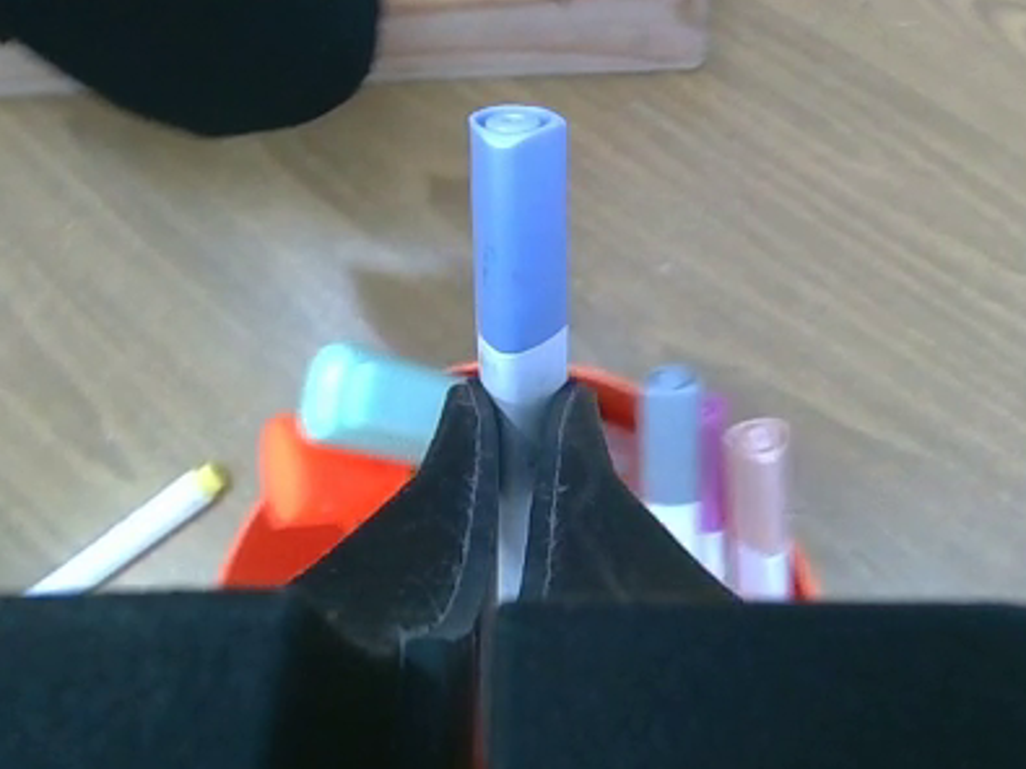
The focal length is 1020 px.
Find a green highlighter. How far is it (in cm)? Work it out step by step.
Pixel: (367, 403)
Edges: (359, 453), (386, 358)
Size in the image = sqrt((386 - 359)^2 + (453 - 358)^2) = 99 px
Actual size ≈ 2.2 cm
Depth = focal length * actual size / size in the image = 1020 * 2.2 / 99 = 22.7 cm
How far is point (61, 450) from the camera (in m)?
0.369
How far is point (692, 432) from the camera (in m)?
0.214
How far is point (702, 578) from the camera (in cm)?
8.2
